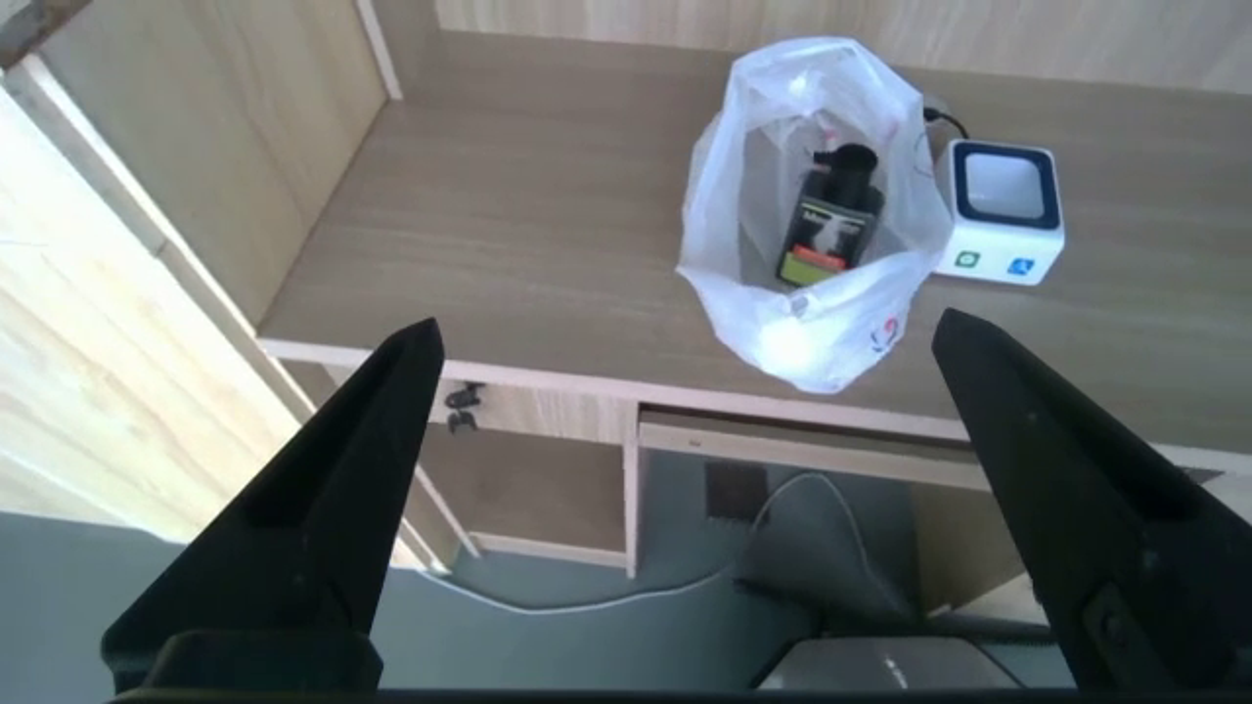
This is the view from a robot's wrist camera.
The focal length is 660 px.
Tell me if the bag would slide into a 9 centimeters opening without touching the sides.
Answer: no
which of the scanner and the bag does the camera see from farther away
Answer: the scanner
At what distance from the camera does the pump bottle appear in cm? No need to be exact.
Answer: about 49 centimeters
